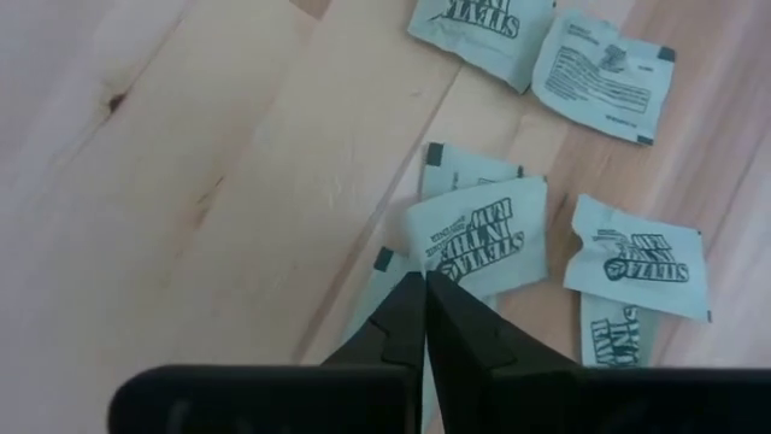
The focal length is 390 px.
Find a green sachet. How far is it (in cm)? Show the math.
Location: (604, 71)
Edges: (585, 125), (621, 35)
Span in pixels = √((621 − 585)² + (125 − 35)²) = 97 px
Actual span ≈ 3.4 cm
Depth = focal length × actual span ÷ span in pixels = 390 × 3.4 ÷ 97 = 13.7 cm
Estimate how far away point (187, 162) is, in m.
0.106
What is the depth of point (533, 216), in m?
0.126
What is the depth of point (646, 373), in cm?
3.6
